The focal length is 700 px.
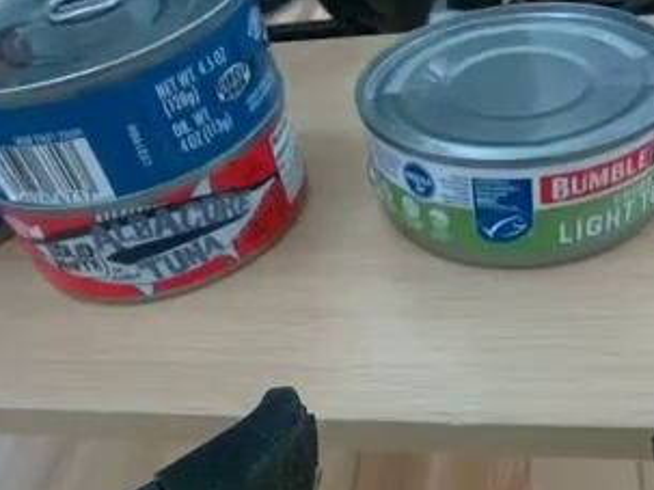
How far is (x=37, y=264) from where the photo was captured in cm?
20.0

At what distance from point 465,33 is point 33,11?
4.57 inches

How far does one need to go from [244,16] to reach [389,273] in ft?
0.23

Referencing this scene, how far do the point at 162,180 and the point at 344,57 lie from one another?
0.14m

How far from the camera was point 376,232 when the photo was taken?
7.67 inches

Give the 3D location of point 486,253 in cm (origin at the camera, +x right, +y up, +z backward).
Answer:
(3.9, -0.2, -16.9)

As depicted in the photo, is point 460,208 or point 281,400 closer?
point 281,400

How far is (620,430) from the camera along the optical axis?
0.13 metres

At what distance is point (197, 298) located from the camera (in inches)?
7.40

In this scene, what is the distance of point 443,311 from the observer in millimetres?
164

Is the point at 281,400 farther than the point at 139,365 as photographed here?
No

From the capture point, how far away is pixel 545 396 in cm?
13.9

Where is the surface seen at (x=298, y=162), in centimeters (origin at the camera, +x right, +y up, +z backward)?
(-0.8, 2.4, -21.0)

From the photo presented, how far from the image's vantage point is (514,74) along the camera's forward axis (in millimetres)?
181

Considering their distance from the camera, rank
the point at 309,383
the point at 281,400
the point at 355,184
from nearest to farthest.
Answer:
the point at 281,400
the point at 309,383
the point at 355,184

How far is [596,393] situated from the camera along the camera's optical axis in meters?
0.14

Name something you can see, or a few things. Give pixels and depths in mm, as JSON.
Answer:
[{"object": "single green-label tin", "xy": [525, 126], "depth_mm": 160}]

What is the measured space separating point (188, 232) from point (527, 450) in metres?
0.10
